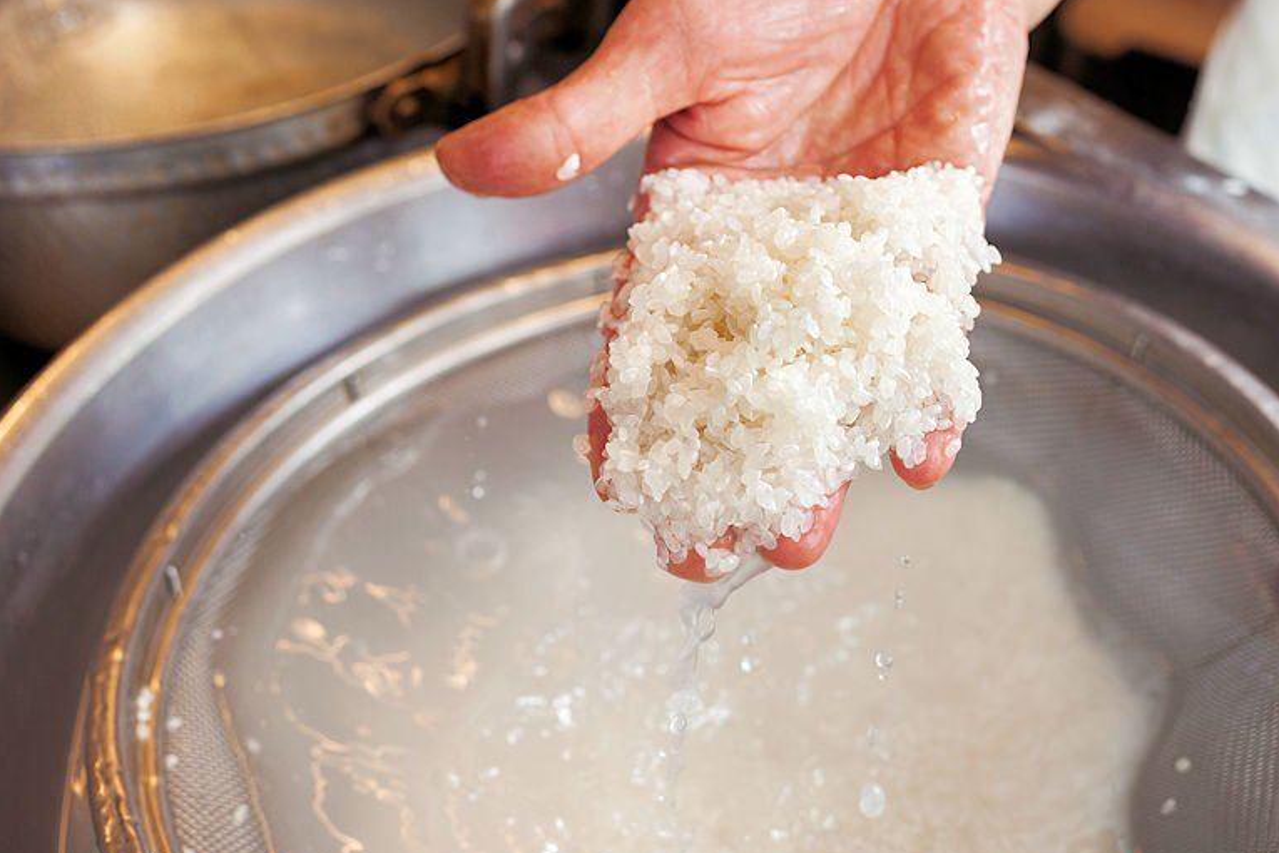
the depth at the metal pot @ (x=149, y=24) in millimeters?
718 mm.
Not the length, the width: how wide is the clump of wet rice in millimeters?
96 mm.
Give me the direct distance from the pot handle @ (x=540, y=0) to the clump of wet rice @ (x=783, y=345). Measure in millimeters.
218 mm.
